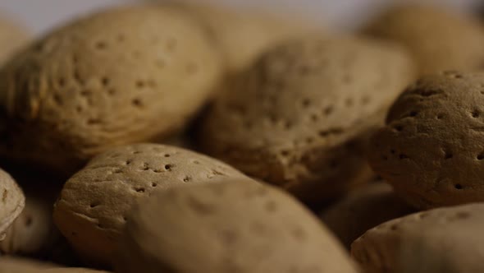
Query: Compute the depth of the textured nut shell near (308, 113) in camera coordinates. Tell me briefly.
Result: The textured nut shell near (308, 113) sits 12.3 cm from the camera.
